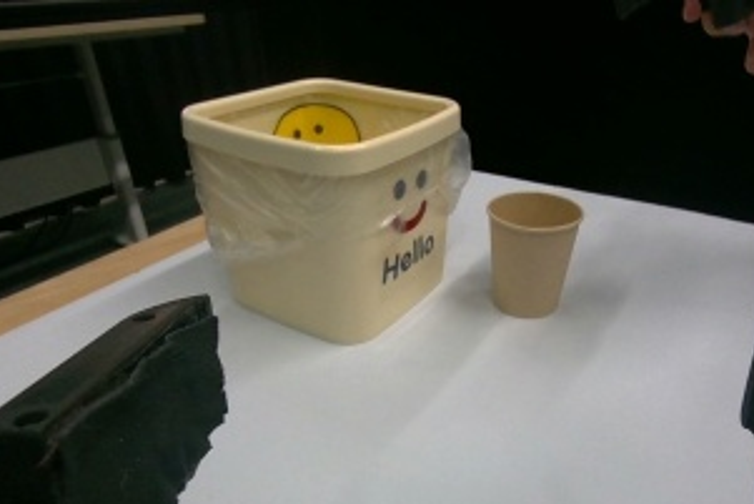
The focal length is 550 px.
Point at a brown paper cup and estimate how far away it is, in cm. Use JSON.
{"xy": [534, 252], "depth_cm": 39.1}
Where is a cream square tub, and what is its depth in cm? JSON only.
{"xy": [329, 199], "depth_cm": 33.9}
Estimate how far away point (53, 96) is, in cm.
177.0
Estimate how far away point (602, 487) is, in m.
0.293
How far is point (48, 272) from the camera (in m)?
1.773
